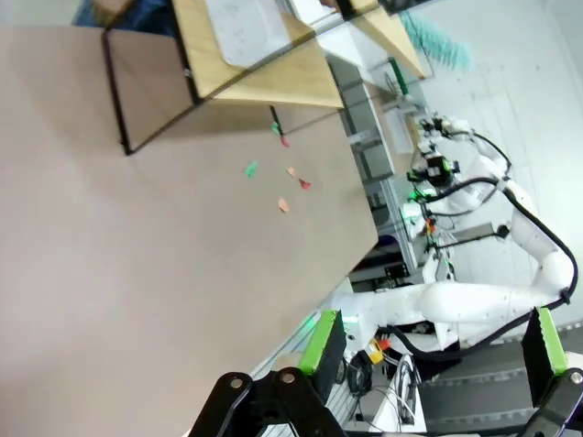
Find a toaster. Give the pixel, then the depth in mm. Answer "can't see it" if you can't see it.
can't see it
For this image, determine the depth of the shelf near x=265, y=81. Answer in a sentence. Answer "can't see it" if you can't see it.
The shelf near x=265, y=81 sits about 448 mm away.
